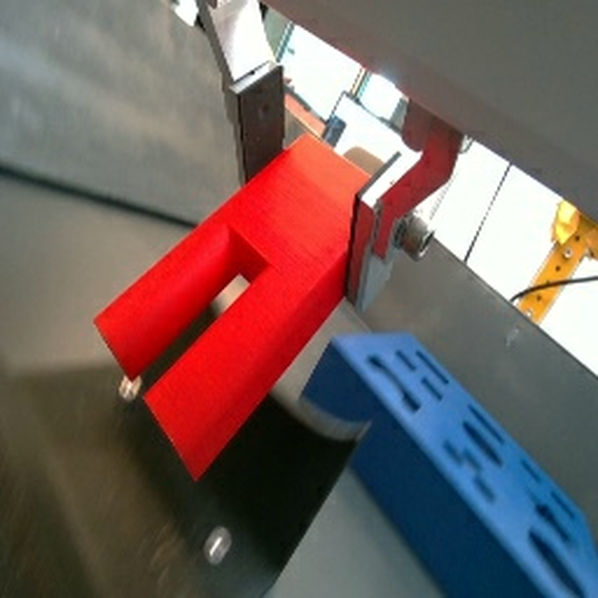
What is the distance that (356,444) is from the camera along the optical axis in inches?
5.93

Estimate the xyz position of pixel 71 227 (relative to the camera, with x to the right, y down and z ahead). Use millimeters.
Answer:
(-170, -41, 279)

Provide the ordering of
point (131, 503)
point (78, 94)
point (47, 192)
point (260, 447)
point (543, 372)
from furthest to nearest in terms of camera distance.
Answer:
point (543, 372) > point (78, 94) > point (47, 192) > point (260, 447) > point (131, 503)

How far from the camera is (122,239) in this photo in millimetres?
312

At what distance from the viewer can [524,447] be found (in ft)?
1.56

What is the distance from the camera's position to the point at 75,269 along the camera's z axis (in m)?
0.25

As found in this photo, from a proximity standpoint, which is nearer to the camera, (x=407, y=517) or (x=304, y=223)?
(x=304, y=223)

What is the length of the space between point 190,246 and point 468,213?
8.100 feet

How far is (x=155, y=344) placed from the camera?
0.12m

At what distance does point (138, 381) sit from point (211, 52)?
417 mm

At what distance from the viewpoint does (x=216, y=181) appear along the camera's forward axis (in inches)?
18.43

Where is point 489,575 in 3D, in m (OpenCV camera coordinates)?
(0.123, 0.130, 0.226)

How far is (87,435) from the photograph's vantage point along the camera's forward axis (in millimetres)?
159

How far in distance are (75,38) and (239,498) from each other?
1.110 feet

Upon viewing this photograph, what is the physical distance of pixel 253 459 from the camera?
0.17m

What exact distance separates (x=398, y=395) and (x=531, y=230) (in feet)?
8.18

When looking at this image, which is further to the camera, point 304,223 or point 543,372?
point 543,372

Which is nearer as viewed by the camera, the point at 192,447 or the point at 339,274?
the point at 192,447

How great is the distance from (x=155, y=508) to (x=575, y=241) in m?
0.60

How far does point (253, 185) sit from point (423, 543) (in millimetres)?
219

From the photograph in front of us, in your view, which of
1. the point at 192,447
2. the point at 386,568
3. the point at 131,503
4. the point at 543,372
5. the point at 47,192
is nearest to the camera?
the point at 192,447

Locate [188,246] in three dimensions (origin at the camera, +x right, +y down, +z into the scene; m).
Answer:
(-0.035, -0.013, 0.124)

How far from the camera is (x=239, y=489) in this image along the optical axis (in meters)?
0.18
